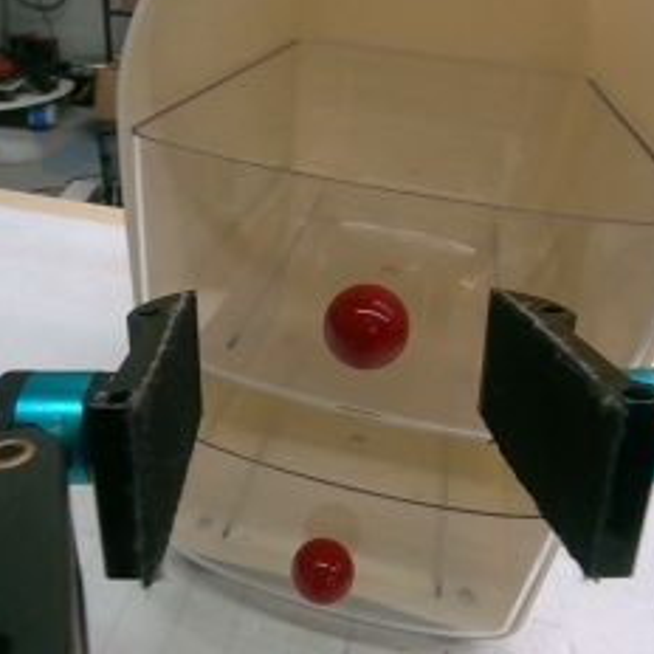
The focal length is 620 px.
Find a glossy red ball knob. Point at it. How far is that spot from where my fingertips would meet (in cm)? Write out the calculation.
Where the fingertips would meet: at (326, 351), depth ≈ 11.2 cm
Glossy red ball knob: at (322, 562), depth ≈ 16.5 cm
Forward = object depth - fingertip depth = 16.5 - 11.2 = 5.3 cm
Right of the fingertips ≈ 0.3 cm
Down from the fingertips ≈ 6.0 cm
Total distance = √(forward² + right² + down²) = √(5.3² + 0.3² + 6.0²) = 8.0 cm
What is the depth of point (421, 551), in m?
0.21
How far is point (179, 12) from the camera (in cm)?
14.6
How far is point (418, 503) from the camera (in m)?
0.23
